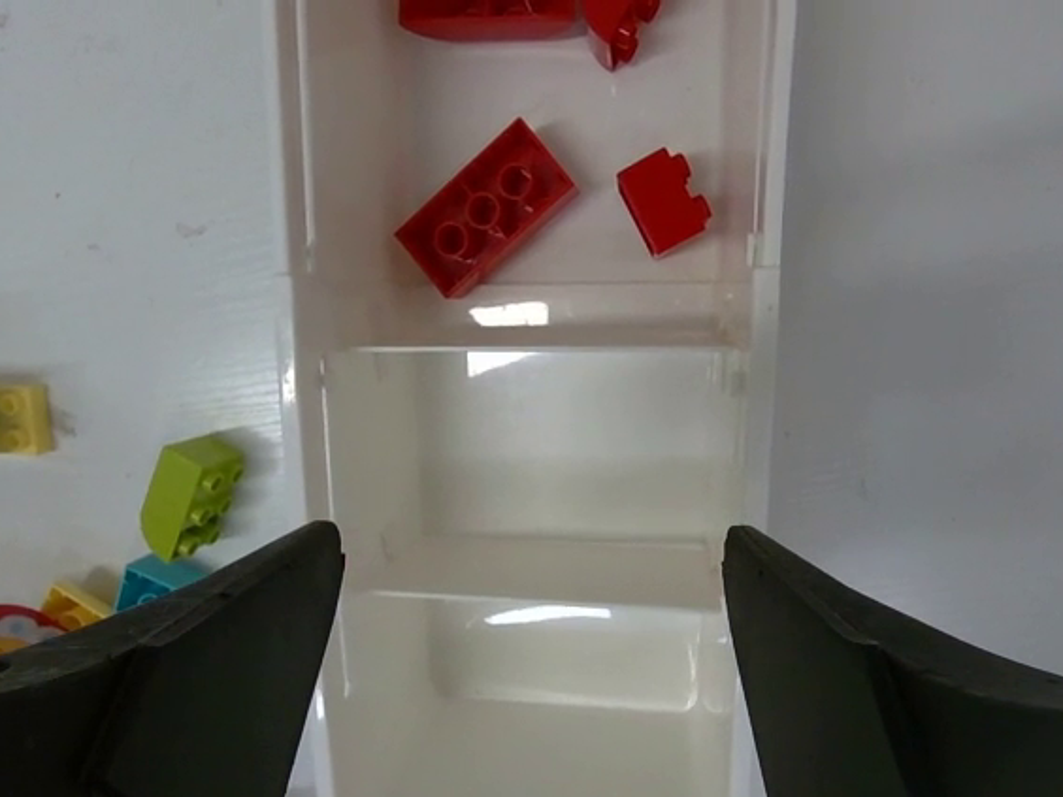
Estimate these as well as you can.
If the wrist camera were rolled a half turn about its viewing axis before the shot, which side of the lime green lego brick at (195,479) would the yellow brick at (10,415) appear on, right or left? right
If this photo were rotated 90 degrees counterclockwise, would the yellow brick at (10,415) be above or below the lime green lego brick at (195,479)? below
